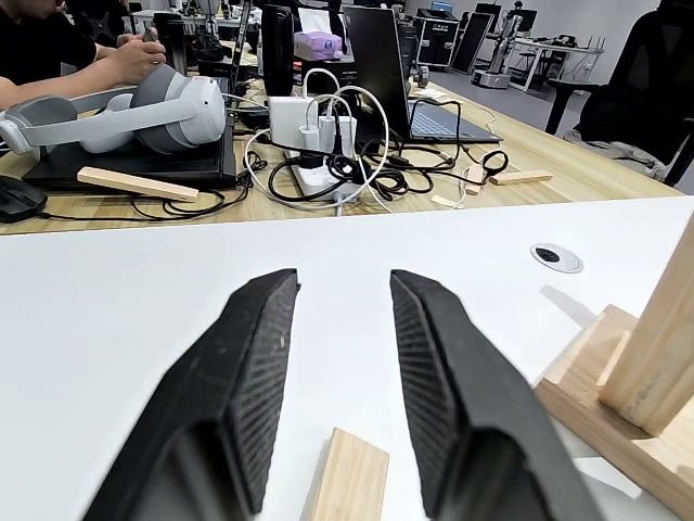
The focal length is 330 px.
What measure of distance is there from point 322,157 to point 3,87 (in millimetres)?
597

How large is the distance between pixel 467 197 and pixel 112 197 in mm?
501

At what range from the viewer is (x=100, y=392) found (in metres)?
0.222

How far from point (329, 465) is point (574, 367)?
0.612 ft

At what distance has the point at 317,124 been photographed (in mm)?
491

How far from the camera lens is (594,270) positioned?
0.376 m

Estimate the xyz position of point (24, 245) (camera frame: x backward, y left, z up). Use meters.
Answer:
(-0.326, 0.322, 0.024)

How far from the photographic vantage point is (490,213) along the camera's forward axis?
0.460m

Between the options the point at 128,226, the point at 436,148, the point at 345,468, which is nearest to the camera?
the point at 345,468

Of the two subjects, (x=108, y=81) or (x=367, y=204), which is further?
(x=108, y=81)

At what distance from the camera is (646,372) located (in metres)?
0.190

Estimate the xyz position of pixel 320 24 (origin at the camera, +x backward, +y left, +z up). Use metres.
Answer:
(-0.945, 0.072, 0.707)

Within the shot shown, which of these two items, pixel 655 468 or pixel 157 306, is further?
pixel 157 306

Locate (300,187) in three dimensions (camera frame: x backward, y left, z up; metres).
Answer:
(-0.472, 0.065, 0.120)

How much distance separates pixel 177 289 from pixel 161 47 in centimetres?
75.3

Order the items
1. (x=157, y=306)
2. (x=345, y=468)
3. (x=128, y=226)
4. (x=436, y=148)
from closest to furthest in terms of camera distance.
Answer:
(x=345, y=468) < (x=157, y=306) < (x=128, y=226) < (x=436, y=148)

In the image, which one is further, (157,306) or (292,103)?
(292,103)

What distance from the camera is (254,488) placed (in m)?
0.063

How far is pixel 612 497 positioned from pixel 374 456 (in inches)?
5.84

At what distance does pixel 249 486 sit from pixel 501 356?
53 millimetres

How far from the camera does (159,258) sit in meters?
0.328

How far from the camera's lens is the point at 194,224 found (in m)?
0.397

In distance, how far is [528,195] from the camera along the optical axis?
1.757 feet
